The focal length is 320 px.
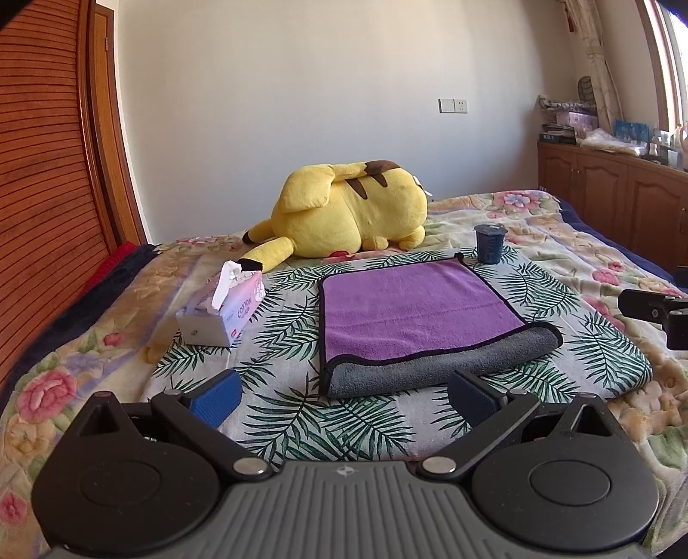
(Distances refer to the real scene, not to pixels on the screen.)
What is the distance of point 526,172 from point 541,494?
2.147 meters

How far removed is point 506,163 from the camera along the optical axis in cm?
166.5

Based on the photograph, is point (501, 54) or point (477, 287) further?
point (501, 54)

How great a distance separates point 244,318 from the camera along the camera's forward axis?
480mm

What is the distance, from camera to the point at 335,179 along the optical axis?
0.743m

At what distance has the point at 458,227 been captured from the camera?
0.870m

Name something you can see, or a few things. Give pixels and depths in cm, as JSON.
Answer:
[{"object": "palm-leaf cloth", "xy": [275, 413], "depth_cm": 32.1}, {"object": "dark blue cup", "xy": [489, 243], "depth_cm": 57.6}, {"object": "tissue box", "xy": [224, 308], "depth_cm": 43.3}, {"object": "towel", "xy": [413, 318], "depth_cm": 45.1}, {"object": "yellow plush", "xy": [344, 211], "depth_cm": 73.3}]

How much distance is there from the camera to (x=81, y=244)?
622mm

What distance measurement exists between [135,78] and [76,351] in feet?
5.930

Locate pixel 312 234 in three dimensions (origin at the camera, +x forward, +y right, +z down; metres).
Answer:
(0.718, -0.079, -0.144)

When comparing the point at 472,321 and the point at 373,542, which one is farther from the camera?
the point at 472,321

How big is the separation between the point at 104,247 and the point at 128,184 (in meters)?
1.096

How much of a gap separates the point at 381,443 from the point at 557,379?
0.213 meters

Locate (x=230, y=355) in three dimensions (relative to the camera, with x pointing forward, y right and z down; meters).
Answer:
(0.425, -0.165, 0.081)

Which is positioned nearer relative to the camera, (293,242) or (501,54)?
(293,242)

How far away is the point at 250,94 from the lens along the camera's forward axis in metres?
1.415

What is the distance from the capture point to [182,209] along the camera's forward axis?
1684 mm

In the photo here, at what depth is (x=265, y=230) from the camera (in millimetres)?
869
